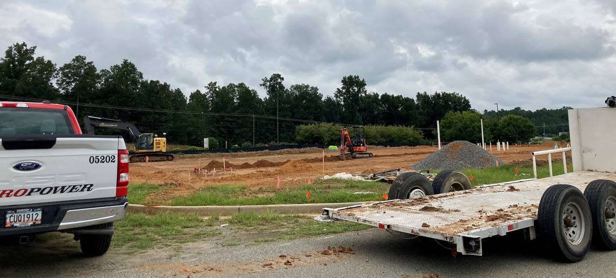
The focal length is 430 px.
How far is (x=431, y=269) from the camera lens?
16.7 ft

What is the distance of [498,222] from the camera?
5039 mm

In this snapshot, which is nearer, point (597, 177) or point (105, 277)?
point (105, 277)

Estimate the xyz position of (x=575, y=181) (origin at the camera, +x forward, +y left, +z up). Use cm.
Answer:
(847, -524, -84)

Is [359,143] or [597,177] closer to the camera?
[597,177]

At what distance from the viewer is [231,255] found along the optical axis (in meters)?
5.88

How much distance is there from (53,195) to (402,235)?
4.65 meters

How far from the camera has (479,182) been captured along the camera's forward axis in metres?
13.1

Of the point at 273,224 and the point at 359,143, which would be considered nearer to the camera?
the point at 273,224

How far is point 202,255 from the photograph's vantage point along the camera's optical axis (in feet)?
19.4

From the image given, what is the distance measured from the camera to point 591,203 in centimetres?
580

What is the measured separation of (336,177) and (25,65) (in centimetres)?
6980

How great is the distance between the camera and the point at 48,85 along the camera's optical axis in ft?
226

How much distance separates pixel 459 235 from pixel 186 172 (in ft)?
79.4

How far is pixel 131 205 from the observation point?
9.70m

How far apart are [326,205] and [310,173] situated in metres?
14.0

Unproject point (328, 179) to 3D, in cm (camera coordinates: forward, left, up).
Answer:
(1489, -72, -140)

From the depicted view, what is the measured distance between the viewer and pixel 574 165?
10.1 m

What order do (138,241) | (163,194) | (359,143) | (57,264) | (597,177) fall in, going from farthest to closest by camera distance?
(359,143), (163,194), (597,177), (138,241), (57,264)

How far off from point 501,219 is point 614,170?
20.6ft

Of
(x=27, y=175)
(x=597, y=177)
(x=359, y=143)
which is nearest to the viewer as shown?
(x=27, y=175)

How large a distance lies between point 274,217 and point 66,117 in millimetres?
4063

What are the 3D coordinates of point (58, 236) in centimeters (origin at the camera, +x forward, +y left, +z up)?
(728, 421, -164)
